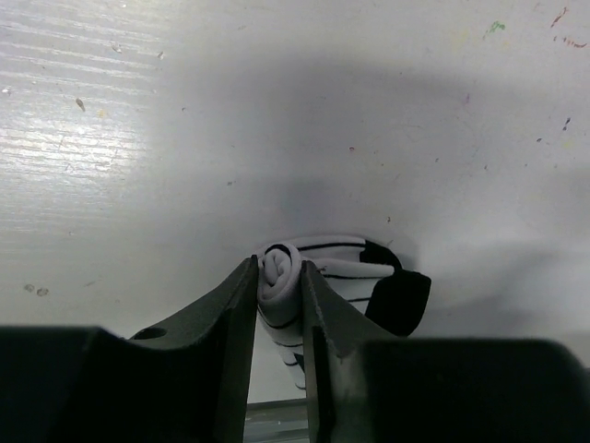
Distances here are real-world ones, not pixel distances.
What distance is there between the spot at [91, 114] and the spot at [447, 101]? Approximately 14.8 centimeters.
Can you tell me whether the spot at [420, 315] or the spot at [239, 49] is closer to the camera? The spot at [239, 49].
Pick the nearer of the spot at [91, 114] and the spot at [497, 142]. The spot at [91, 114].
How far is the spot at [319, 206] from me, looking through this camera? Approximately 17.0 centimeters.
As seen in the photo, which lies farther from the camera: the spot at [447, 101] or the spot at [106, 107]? The spot at [447, 101].
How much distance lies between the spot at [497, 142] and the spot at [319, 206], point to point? Approximately 9.5 centimeters.
